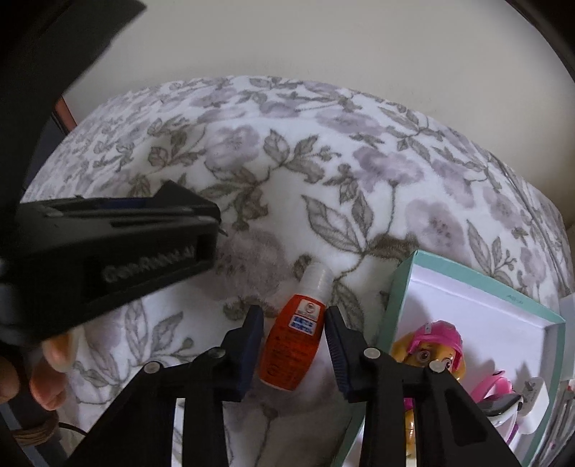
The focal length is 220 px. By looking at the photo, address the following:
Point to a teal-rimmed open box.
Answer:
(402,283)

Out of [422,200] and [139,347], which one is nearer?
[139,347]

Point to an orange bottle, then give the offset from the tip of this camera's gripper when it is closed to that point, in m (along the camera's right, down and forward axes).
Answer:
[291,345], offset (-0.001, 0.008, -0.028)

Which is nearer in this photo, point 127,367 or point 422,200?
point 127,367

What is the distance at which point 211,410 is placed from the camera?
0.161 ft

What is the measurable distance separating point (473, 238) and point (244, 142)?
240mm

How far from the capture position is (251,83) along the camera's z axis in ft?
0.891

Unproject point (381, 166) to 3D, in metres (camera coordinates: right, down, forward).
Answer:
(0.083, -0.080, 0.182)

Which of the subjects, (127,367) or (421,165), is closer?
(127,367)

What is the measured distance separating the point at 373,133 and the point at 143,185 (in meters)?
0.253

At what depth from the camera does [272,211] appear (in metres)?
0.164

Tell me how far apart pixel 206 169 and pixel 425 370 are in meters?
0.218

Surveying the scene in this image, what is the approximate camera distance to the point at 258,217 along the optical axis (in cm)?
16.2

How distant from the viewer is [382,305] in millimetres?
132

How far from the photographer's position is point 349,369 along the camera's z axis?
0.071 meters

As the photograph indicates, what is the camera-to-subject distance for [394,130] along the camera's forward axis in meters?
0.209

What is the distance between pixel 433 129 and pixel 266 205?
25.0 cm

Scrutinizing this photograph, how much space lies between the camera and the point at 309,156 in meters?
0.188

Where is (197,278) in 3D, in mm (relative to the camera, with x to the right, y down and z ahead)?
(-65, 18, 143)
